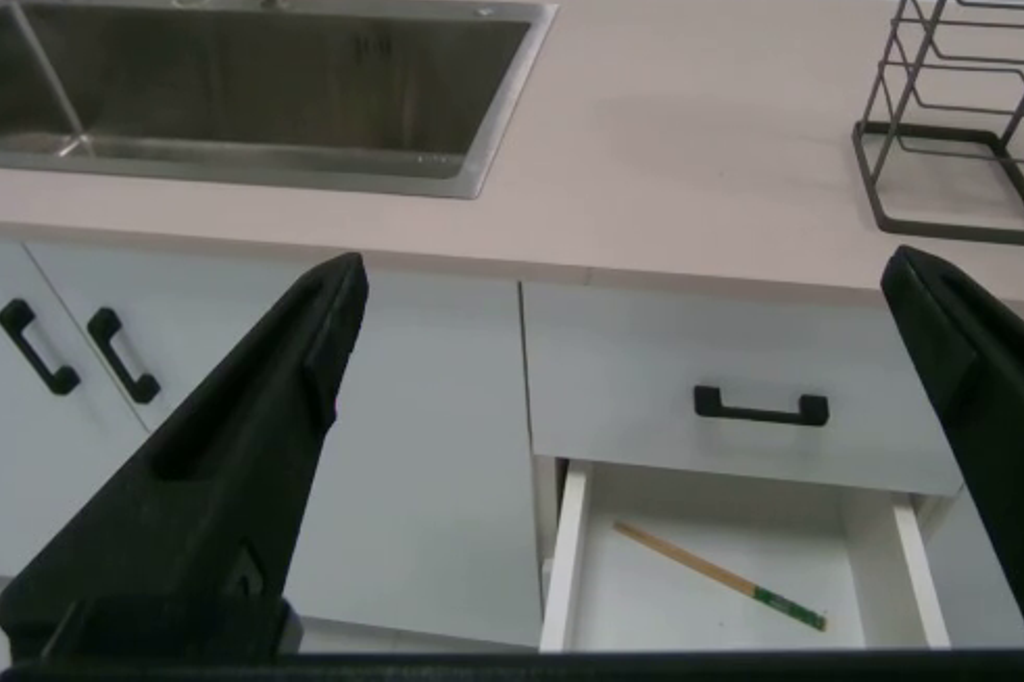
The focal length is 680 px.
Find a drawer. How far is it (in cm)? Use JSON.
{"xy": [822, 543], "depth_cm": 73.8}
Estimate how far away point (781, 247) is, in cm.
46.4
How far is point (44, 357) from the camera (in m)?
0.601
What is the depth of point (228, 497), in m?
0.077
